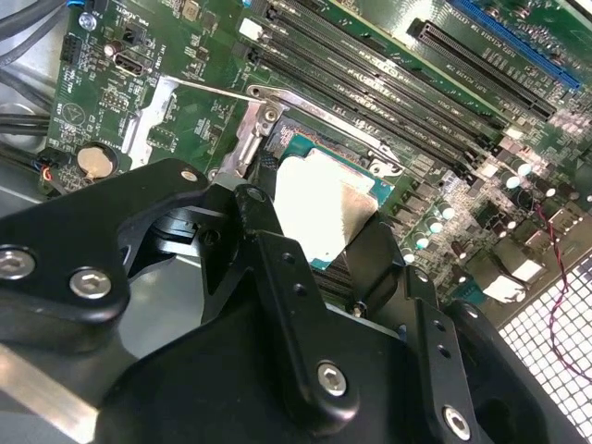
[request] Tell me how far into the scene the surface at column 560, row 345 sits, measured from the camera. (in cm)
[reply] 20.7 cm
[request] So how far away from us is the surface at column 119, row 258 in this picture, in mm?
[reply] 68 mm
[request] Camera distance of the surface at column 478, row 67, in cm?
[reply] 18.6 cm
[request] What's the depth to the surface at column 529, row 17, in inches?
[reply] 5.5 in
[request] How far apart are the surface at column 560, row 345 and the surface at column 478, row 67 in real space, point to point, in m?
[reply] 0.162 m
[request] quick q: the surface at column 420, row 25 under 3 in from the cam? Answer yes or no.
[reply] No
